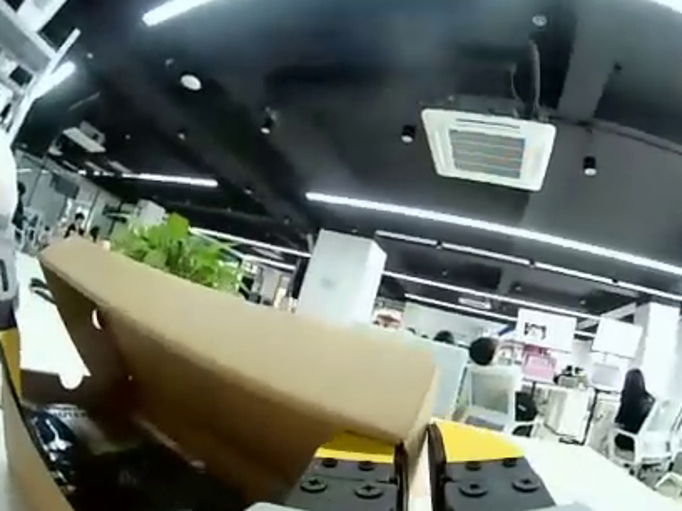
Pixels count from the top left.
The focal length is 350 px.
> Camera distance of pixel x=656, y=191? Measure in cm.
221.0
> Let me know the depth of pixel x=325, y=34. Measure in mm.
2151
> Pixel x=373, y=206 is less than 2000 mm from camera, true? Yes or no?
no
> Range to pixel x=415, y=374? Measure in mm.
99
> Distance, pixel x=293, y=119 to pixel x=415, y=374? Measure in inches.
135.3
